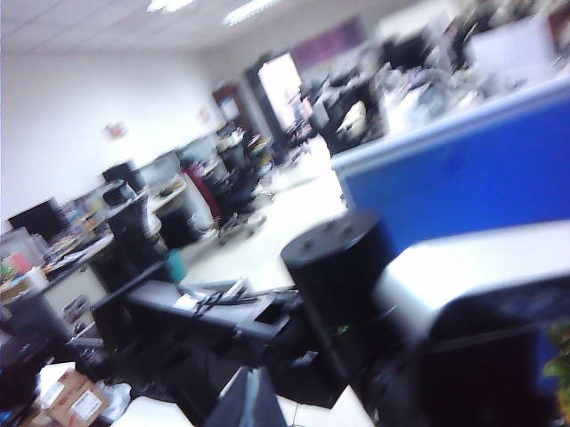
Q: So how far away from us is the surface at (460, 95) in this picture?
A: 2.27 m
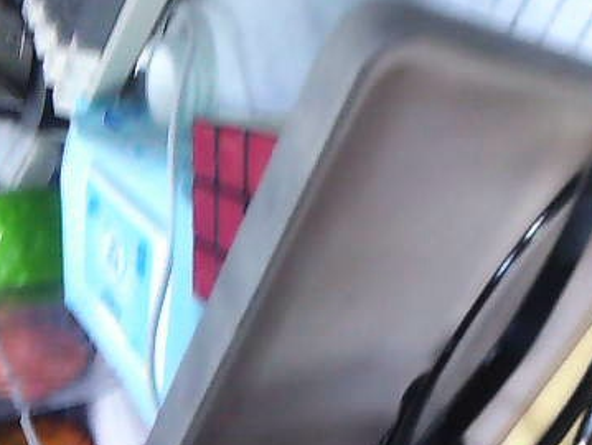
Q: So how far away from us is the surface at (411, 284) in this picture?
A: 0.14 m
